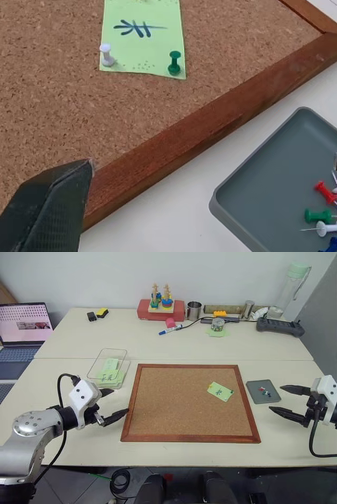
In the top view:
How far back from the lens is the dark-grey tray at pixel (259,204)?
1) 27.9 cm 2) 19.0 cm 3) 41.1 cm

2)

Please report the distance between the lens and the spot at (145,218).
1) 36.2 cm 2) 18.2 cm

2)

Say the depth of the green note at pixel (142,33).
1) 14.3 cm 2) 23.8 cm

2)

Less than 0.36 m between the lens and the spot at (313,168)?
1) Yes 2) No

1)

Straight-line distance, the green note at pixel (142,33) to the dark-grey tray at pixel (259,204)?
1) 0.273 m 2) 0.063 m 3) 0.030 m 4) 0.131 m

4)

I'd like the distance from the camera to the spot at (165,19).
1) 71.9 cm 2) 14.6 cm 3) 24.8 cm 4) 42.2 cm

3)

